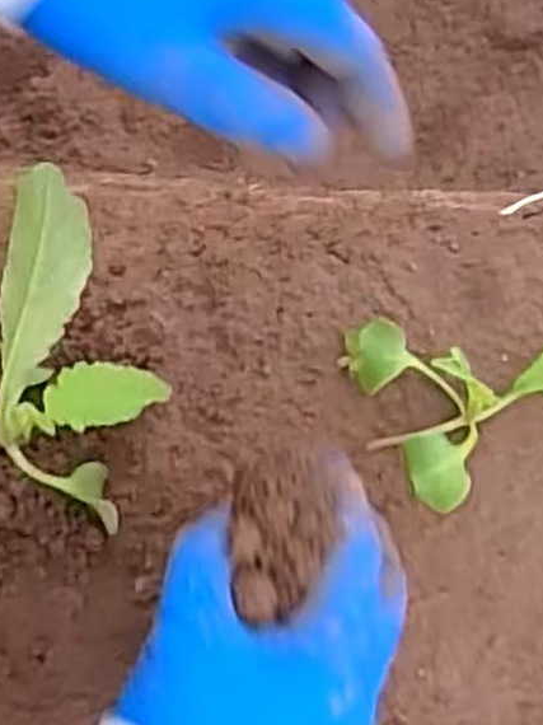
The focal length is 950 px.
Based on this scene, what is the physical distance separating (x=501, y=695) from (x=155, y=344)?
205 millimetres

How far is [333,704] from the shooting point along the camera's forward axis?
0.311 metres

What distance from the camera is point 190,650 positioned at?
31.9 cm

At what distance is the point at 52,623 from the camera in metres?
0.417

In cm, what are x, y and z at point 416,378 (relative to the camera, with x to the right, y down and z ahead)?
(6.4, 0.5, 42.0)

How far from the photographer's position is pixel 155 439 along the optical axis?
430 millimetres

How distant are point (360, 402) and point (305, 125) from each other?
0.165 metres

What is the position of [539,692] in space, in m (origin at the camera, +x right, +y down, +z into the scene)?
(0.111, 0.131, 0.412)

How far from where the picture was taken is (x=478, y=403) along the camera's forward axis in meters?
0.408

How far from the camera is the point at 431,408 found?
0.419 meters

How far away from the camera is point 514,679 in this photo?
411 mm

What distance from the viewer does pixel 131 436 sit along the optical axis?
429 millimetres

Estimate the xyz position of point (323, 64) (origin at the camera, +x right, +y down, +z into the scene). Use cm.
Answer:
(1.6, -9.1, 27.8)

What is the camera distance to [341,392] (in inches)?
16.71
